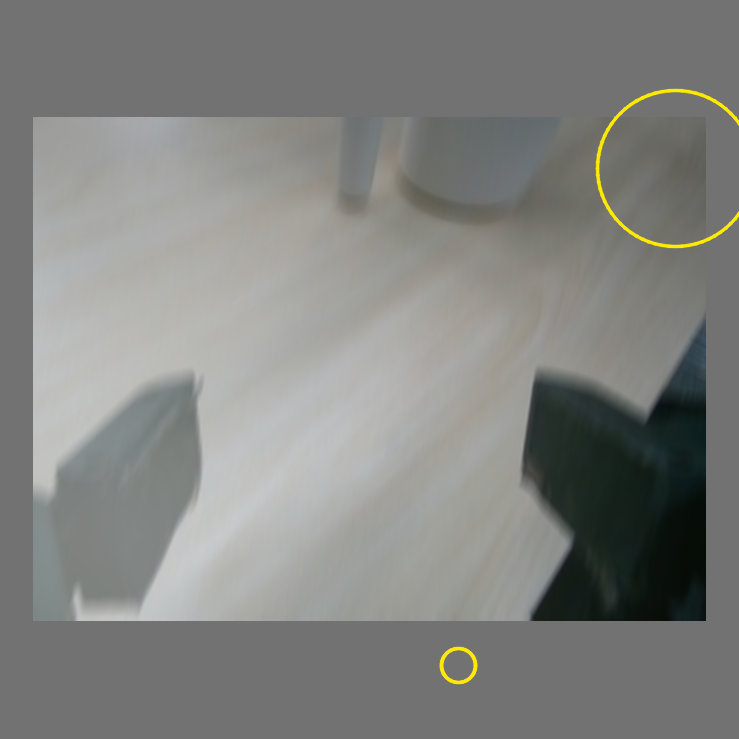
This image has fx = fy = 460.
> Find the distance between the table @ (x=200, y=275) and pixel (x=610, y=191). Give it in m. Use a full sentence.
Measured in 3D, the distance from the table @ (x=200, y=275) to pixel (x=610, y=191) is 0.24 m.
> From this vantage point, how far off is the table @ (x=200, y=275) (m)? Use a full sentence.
In camera coordinates, the table @ (x=200, y=275) has a depth of 0.18 m.
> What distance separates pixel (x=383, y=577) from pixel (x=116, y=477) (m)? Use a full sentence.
A string stretched from pixel (x=383, y=577) to pixel (x=116, y=477) would measure 0.08 m.
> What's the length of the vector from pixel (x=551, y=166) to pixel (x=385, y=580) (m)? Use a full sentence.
Between pixel (x=551, y=166) and pixel (x=385, y=580), the distance is 0.27 m.
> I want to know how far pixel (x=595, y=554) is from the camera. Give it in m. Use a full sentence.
Pixel (x=595, y=554) sits 0.08 m from the camera.
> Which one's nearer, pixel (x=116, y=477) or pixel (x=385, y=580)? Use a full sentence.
Checking pixel (x=116, y=477) against pixel (x=385, y=580), the one with less depth is pixel (x=116, y=477).
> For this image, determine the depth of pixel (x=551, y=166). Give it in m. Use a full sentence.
In this image, the depth of pixel (x=551, y=166) is roughly 0.29 m.
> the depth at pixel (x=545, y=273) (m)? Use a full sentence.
Pixel (x=545, y=273) lies at roughly 0.22 m from the camera.
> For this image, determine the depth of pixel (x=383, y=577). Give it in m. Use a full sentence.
The range from the camera to pixel (x=383, y=577) is 0.12 m.
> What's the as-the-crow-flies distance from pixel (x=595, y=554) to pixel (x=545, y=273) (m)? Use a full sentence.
A string stretched from pixel (x=595, y=554) to pixel (x=545, y=273) would measure 0.17 m.
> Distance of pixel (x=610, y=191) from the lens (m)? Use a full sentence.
From the lens, pixel (x=610, y=191) is about 0.28 m away.
